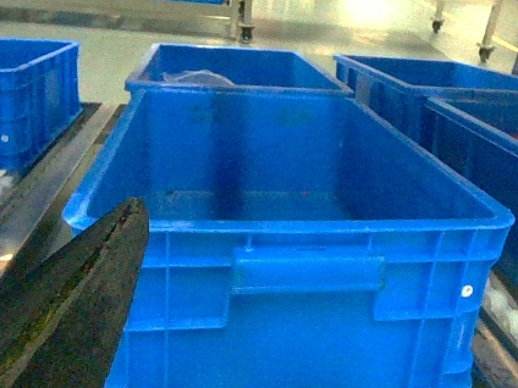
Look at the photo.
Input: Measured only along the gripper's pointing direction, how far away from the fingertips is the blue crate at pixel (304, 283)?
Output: 0.150 metres.
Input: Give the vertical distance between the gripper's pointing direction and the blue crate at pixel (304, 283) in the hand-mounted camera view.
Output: Down by 0.181 metres.
